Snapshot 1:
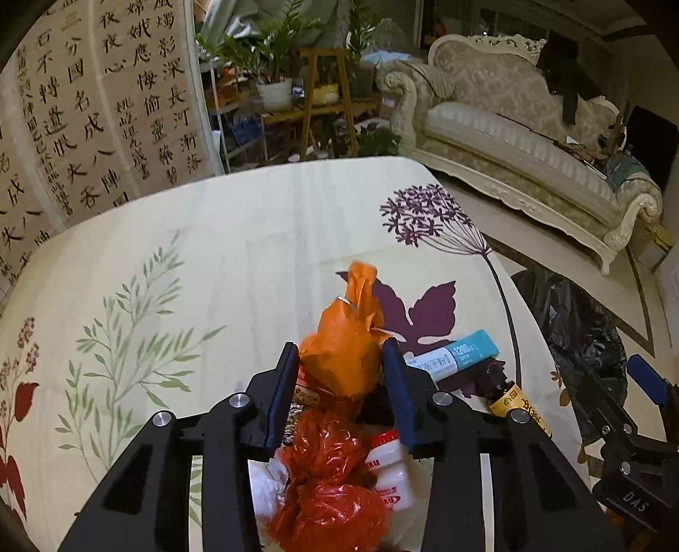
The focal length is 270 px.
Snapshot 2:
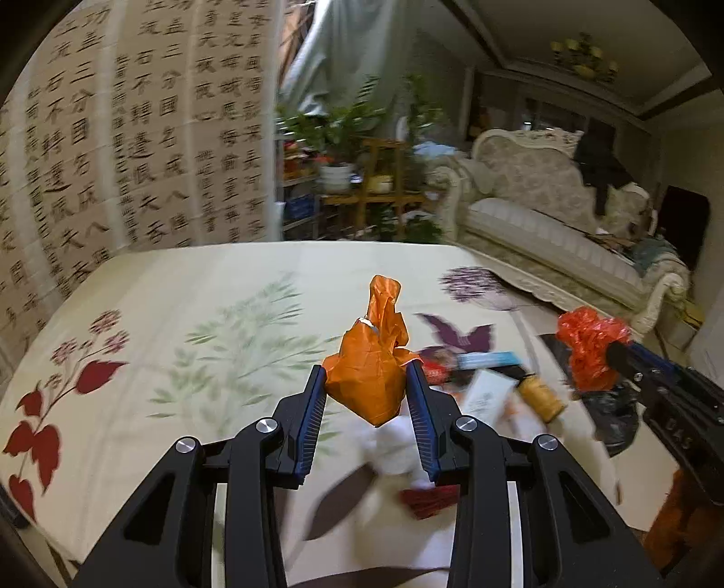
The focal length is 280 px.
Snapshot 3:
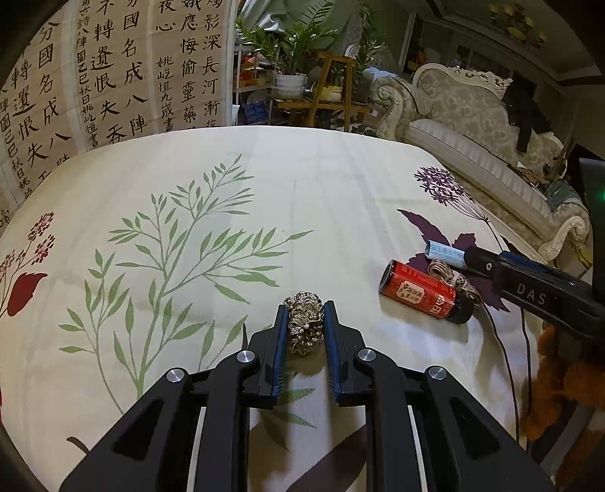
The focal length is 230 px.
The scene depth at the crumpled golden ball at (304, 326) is 11.2 cm.
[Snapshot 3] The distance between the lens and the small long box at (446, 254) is 17.2 cm.
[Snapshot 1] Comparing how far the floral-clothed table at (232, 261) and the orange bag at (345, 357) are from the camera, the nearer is the orange bag.
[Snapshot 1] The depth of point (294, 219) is 26.7 cm.
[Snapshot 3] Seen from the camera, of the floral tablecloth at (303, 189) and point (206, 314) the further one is the floral tablecloth at (303, 189).
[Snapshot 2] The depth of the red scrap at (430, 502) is 14.5 cm.
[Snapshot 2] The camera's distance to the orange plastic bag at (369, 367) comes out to 10.5 cm.
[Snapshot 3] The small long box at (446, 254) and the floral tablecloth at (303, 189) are 14.6 cm apart.
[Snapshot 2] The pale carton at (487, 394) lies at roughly 21.2 cm from the camera.
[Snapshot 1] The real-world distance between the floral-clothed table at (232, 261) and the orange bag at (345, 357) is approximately 16.6 cm.
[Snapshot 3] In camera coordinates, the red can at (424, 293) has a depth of 13.3 cm.
